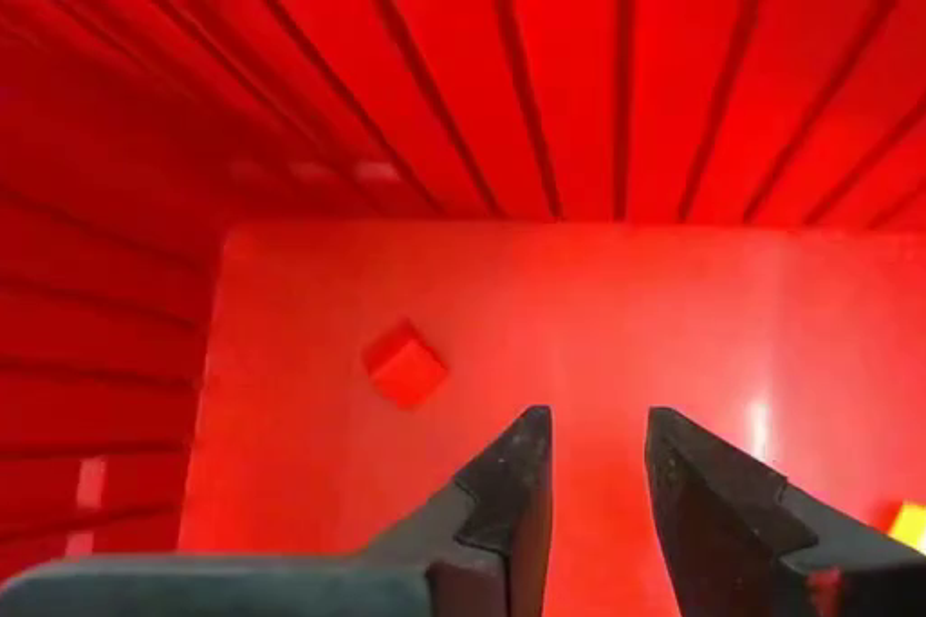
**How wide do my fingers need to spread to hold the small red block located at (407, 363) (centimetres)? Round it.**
4 cm

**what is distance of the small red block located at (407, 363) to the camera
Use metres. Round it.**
0.30 m

